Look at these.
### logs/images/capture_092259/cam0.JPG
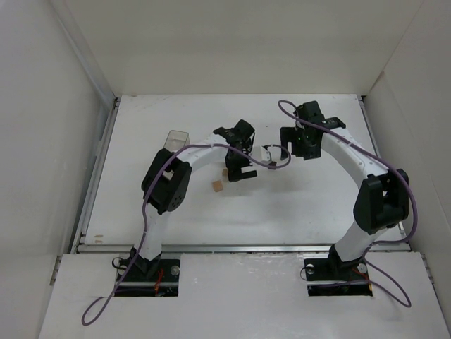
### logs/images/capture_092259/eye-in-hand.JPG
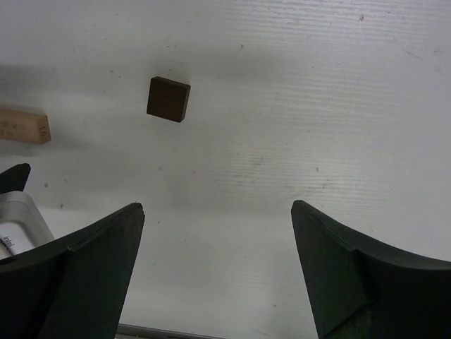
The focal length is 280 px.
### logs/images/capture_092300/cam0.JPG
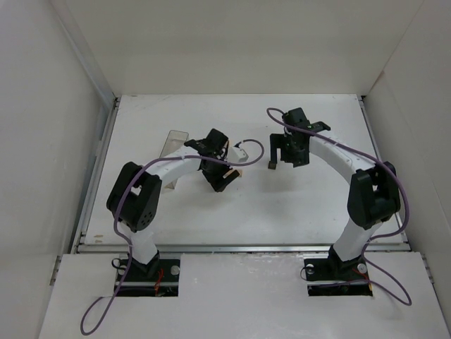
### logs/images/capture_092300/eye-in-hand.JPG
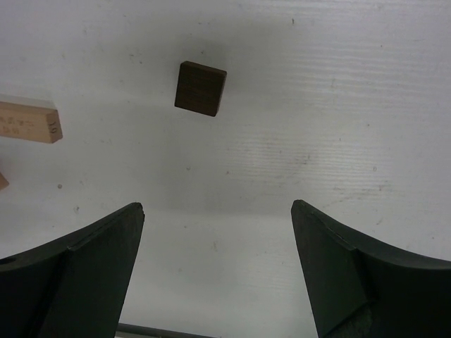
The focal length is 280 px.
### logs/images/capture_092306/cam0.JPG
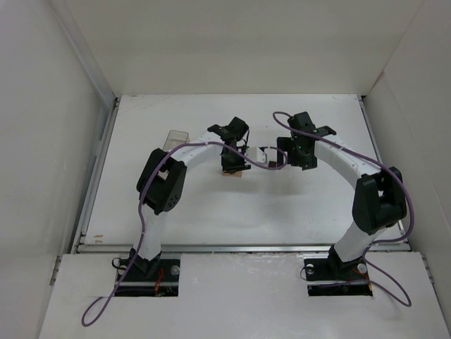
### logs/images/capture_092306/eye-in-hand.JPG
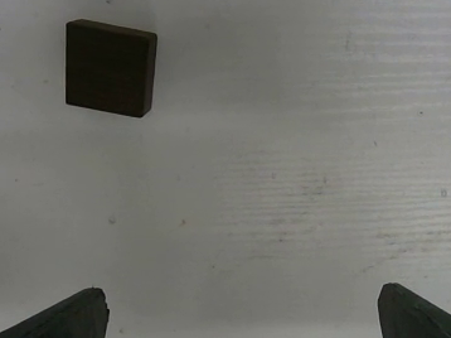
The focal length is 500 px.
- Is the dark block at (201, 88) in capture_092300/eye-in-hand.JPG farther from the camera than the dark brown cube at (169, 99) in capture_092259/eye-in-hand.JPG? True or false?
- false
